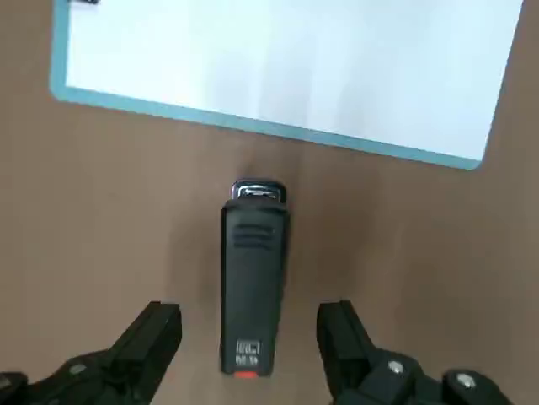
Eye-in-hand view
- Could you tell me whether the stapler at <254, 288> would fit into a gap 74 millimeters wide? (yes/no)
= yes
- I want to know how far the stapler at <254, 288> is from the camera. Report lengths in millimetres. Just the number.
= 182
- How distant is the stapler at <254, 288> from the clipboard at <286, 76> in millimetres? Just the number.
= 142
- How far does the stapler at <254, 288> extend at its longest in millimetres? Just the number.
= 127
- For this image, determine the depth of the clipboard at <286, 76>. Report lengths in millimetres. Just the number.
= 223
